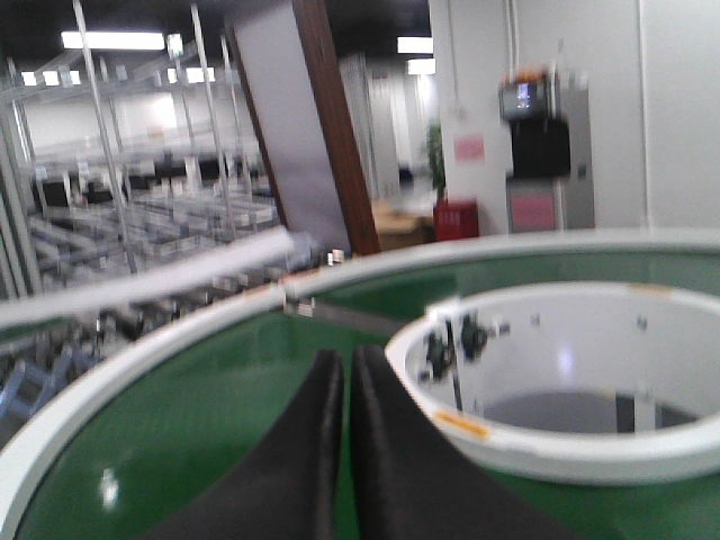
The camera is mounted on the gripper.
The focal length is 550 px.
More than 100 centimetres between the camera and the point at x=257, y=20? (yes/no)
yes

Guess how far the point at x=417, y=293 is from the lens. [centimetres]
Maybe 141.6 centimetres.

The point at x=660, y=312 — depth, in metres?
I'd estimate 1.054 metres.

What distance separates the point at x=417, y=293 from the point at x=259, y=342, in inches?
It's about 17.3 inches.

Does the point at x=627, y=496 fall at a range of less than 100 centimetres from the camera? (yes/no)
yes

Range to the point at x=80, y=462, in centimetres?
Maybe 79.1 centimetres.

